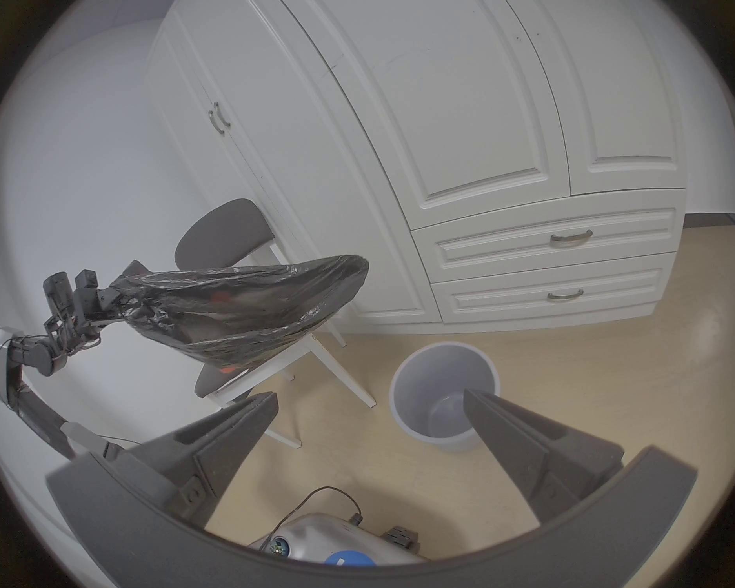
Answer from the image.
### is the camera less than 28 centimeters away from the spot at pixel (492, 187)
no

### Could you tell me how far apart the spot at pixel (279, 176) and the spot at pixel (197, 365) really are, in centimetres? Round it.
Approximately 97 centimeters.

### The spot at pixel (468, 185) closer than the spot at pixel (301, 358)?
yes

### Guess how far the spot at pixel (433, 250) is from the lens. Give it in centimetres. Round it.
That's 53 centimeters.

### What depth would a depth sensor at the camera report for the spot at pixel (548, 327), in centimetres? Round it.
Approximately 54 centimeters.

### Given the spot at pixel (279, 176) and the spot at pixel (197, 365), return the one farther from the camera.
The spot at pixel (197, 365) is the more distant one.

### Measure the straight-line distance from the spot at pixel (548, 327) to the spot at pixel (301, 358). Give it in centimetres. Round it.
About 113 centimeters.

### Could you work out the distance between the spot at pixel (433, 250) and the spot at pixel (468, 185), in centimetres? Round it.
Somewhere around 19 centimeters.

